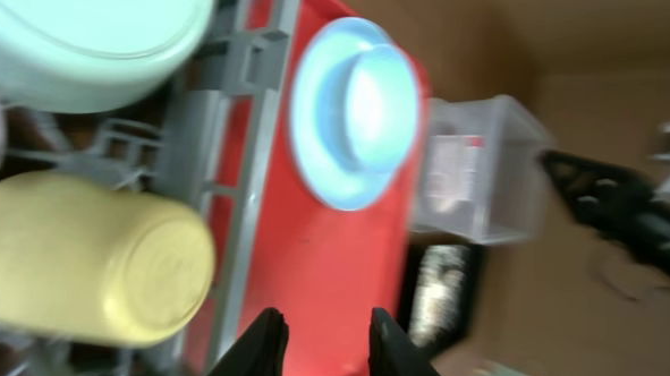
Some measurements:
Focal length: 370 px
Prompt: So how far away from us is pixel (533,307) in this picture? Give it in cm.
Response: 91.3

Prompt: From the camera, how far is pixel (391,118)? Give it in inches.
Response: 15.4

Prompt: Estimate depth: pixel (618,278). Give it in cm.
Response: 81.2

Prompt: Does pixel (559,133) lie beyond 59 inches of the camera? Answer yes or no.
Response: No

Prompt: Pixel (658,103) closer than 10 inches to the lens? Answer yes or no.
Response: No

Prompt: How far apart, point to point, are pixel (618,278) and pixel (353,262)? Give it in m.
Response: 0.728

